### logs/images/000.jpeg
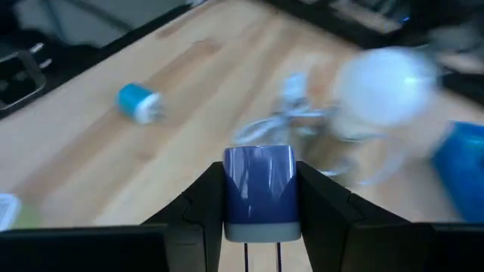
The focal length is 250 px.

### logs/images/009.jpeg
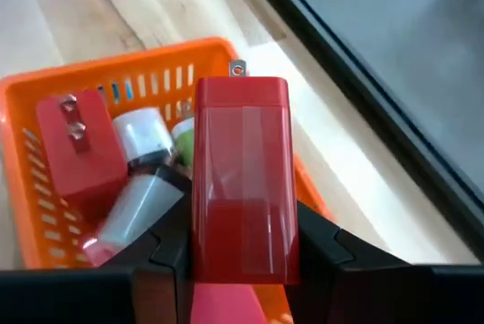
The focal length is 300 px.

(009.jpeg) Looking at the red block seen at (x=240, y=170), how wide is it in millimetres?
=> around 27 millimeters
